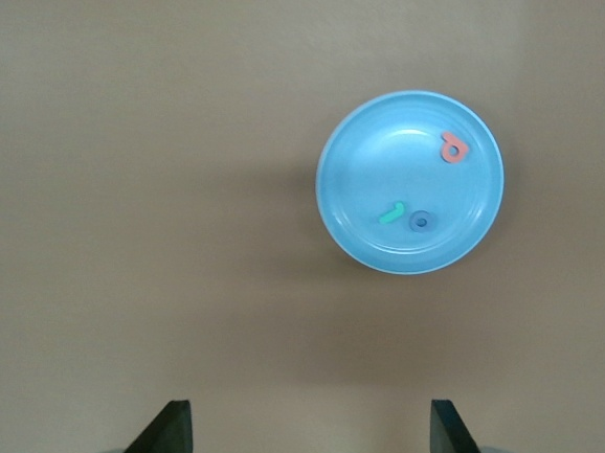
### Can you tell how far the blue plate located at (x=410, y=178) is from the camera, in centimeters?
roughly 44.9 cm

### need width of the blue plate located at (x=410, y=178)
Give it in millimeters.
roughly 197 mm

